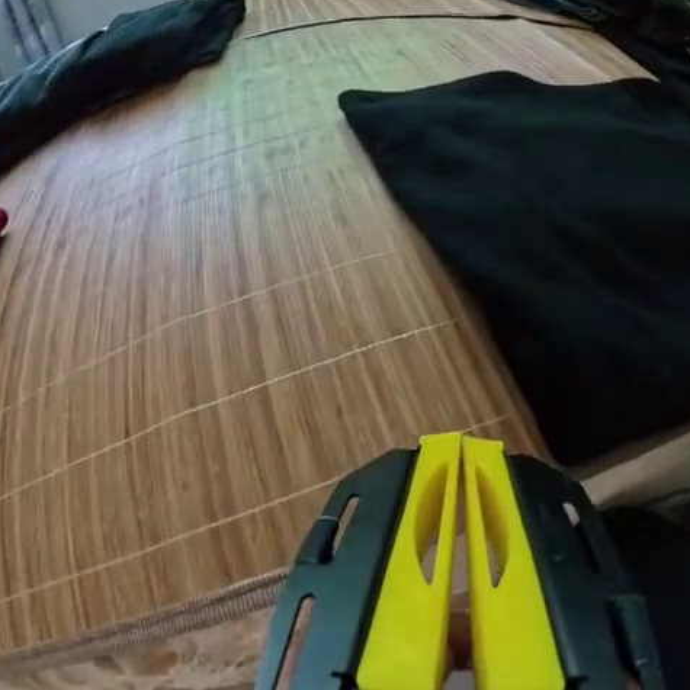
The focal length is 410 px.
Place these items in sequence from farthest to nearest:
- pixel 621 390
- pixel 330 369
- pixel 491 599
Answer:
1. pixel 330 369
2. pixel 621 390
3. pixel 491 599

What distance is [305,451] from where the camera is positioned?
8.74 inches

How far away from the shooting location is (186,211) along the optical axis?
362mm

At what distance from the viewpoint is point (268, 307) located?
283mm

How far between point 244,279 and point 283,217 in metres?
0.067

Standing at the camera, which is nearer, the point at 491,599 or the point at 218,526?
the point at 491,599

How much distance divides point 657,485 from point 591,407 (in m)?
0.099

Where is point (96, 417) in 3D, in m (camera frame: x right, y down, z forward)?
(-0.173, 0.039, 0.260)

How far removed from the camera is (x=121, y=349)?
28.8cm

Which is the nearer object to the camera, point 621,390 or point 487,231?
point 621,390

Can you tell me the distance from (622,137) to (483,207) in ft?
0.715

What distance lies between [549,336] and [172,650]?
28.1cm

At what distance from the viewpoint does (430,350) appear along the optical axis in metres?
0.245

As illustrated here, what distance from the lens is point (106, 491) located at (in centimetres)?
23.0

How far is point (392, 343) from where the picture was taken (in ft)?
0.826

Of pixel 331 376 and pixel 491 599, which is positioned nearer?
pixel 491 599

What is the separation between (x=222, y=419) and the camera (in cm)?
24.2

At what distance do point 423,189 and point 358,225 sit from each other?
56mm

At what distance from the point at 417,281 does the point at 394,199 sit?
0.298ft

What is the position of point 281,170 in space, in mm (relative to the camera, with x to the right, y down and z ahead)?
(-64, -160, 373)

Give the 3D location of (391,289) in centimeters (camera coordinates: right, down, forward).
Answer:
(3.0, -3.7, 27.5)

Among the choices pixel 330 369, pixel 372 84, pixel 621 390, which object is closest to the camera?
pixel 621 390

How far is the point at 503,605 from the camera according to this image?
6.1 cm
